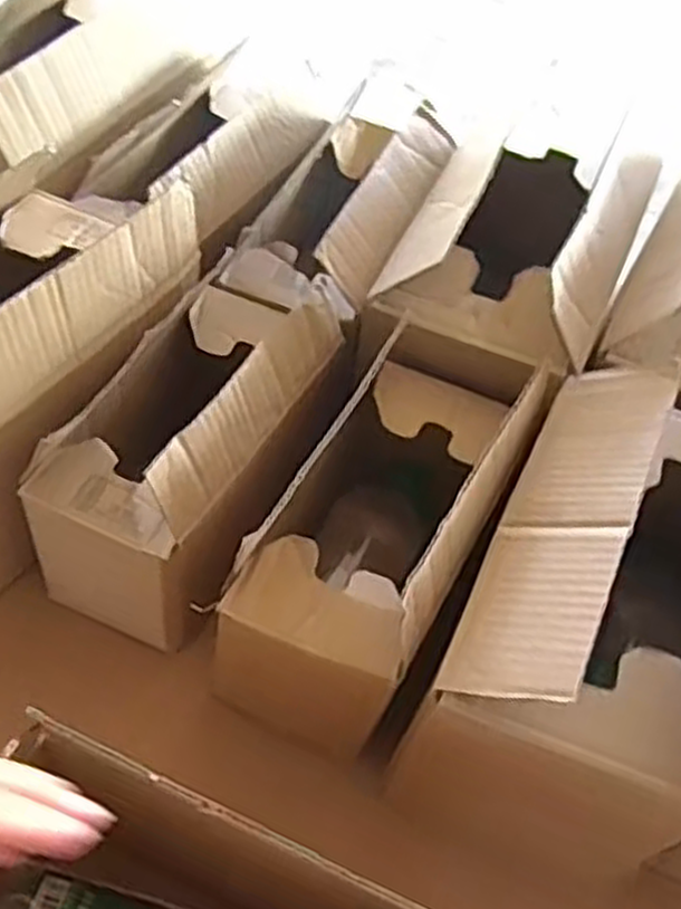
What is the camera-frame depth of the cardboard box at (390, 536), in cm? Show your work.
Edges: (473, 342), (264, 724)
True size across the line of sight ≈ 25.8 cm
Size in the image = sqrt((473 - 264)^2 + (724 - 342)^2) = 435 px
Focal length ≈ 870 px
Depth = focal length * true size / size in the image = 870 * 25.8 / 435 = 51.6 cm
